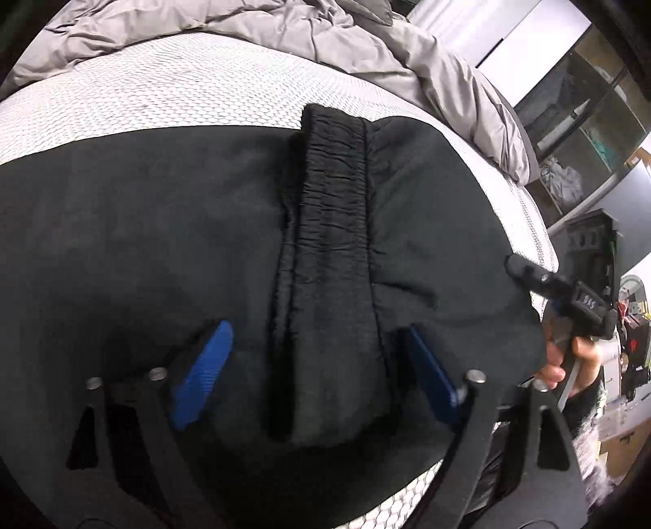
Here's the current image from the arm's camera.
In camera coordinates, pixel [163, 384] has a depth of 6.2 cm.
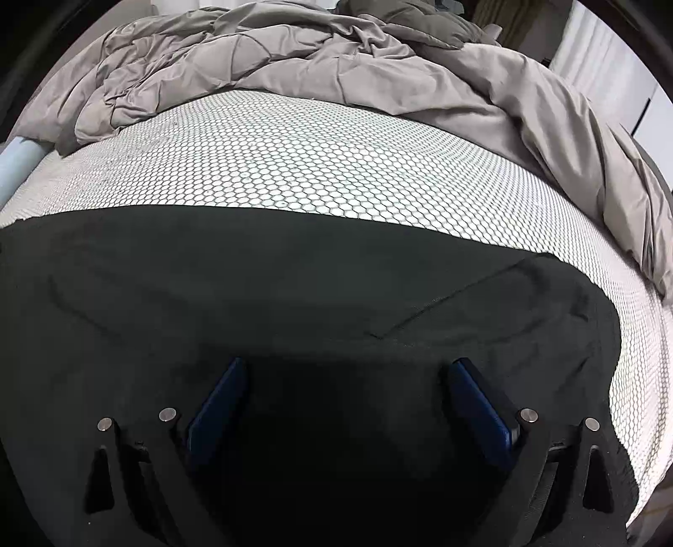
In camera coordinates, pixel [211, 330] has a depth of 11.4 cm.
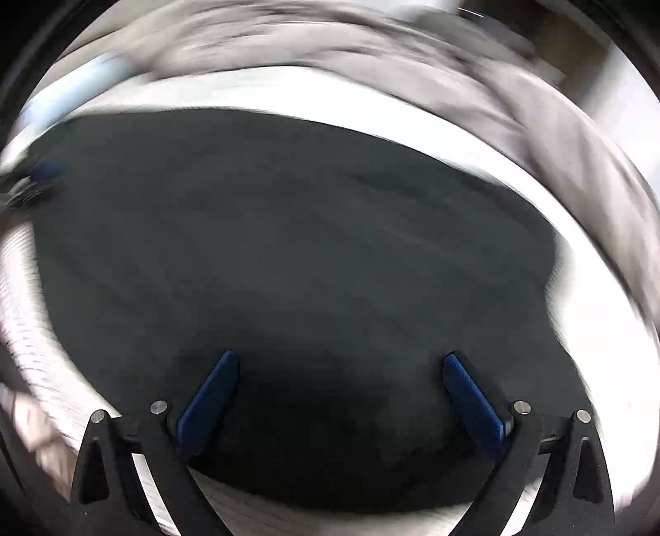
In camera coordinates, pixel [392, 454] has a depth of 9.2 cm.
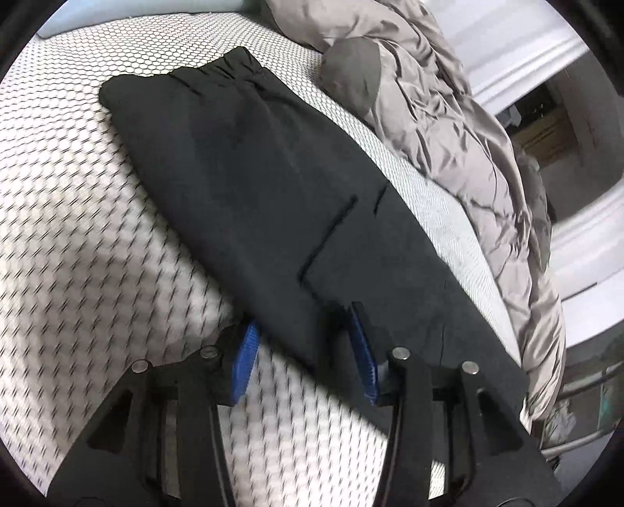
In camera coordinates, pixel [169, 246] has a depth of 11.5 cm.
